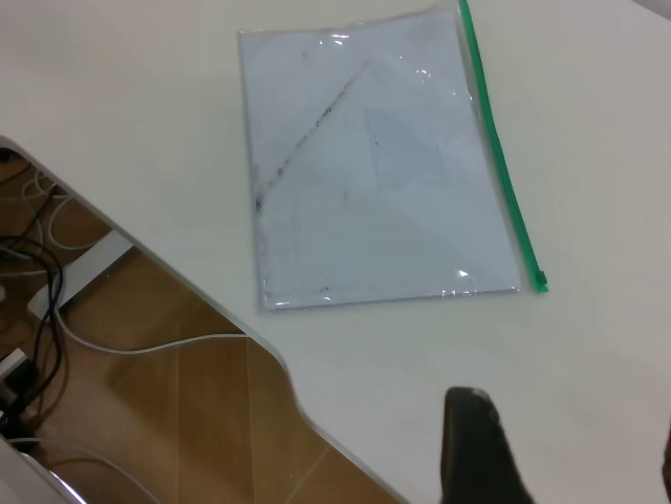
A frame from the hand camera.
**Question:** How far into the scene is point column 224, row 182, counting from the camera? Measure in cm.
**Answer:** 56.7 centimeters.

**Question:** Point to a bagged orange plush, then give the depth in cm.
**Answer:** No bagged orange plush in view.

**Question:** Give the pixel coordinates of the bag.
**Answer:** column 377, row 168

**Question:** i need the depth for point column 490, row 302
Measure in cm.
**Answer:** 52.0 centimeters.

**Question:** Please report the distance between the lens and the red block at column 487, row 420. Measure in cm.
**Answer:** Not in frame.

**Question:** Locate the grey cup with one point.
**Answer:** Grey cup not visible.

